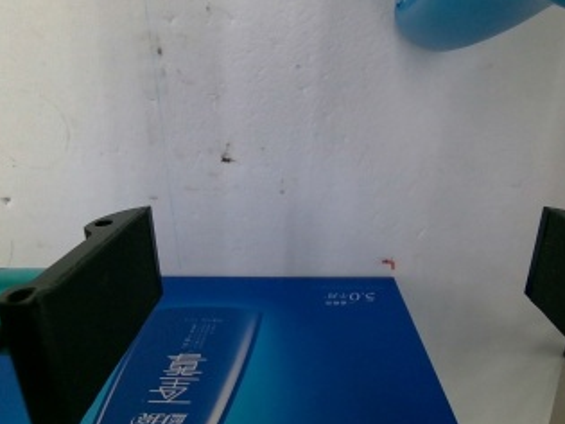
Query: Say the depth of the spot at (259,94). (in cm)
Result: 24.6 cm
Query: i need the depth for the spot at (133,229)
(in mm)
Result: 90 mm
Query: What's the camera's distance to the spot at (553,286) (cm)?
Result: 8.6 cm
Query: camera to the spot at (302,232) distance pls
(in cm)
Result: 27.1 cm
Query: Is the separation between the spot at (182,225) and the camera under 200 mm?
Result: no
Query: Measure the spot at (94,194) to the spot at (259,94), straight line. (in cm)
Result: 13.2 cm
